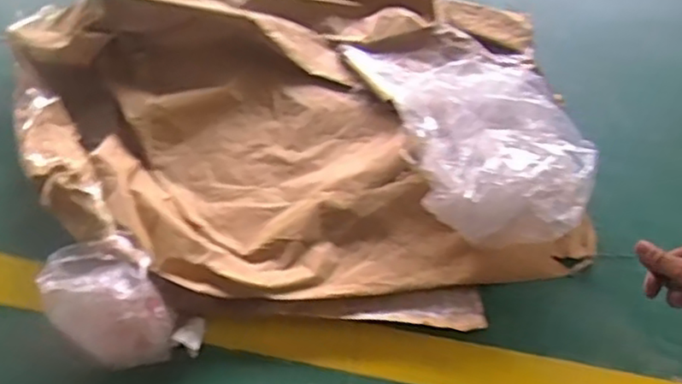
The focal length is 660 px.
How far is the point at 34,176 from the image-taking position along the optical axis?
5.279 feet

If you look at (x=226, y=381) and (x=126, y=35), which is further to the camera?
(x=126, y=35)

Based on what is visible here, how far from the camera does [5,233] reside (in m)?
1.774

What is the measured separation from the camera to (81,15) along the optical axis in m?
1.870

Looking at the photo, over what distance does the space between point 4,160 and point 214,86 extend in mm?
627

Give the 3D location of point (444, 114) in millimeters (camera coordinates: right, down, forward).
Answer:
(276, -207, 1748)

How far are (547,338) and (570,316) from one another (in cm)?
8.5

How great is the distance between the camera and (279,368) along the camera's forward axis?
152.1 centimetres

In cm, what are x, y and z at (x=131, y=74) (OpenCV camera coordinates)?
(-63.1, -35.2, 199.1)

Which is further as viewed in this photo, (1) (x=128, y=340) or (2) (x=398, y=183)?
(2) (x=398, y=183)

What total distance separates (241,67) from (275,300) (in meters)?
0.797

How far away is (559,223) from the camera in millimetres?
1561

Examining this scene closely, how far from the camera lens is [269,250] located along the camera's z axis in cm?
166.3

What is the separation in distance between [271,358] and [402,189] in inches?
21.96

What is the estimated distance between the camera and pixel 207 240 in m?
1.635

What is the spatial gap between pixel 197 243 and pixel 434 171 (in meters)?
0.620

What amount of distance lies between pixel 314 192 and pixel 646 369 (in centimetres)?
92.6

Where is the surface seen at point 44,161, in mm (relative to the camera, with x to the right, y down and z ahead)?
(-738, -77, 1650)

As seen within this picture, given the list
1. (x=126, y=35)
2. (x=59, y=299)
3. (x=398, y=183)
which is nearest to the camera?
(x=59, y=299)

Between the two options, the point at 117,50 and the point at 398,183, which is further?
the point at 117,50

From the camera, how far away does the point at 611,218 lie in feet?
6.583

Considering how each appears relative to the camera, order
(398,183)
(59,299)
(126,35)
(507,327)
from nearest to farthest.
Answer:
(59,299) < (507,327) < (398,183) < (126,35)

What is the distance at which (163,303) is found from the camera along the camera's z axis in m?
1.506
